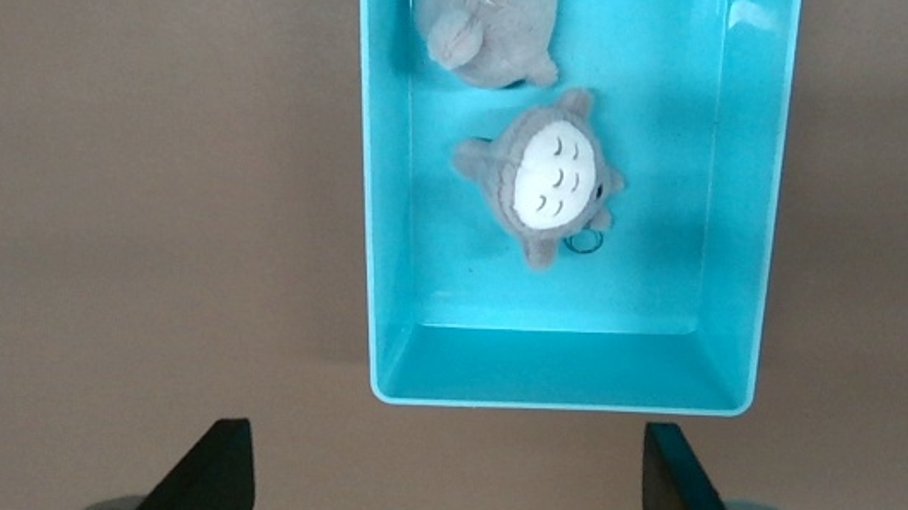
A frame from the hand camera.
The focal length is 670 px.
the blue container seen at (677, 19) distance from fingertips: 380 millimetres.
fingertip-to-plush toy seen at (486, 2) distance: 299 millimetres.
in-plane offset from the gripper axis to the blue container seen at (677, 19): 140 millimetres to the right; 166 millimetres up.
